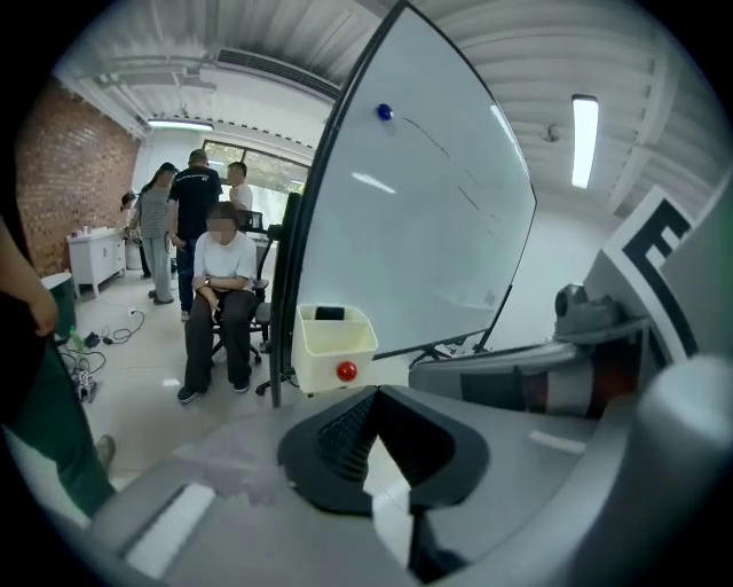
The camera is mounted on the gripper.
The straight-line distance between the box located at 333,342 and pixel 298,370 is three inches.
With the box located at 333,342 set to zero depth, pixel 414,259 sits at three inches.
Of pixel 298,370 and pixel 254,365, the more distant from the viewpoint is pixel 254,365.
Pixel 454,202 sits fifteen inches from the camera.
From the look of it, pixel 411,411 is three inches from the camera.
In this image, the depth of pixel 223,245 is roughly thirty-five inches.
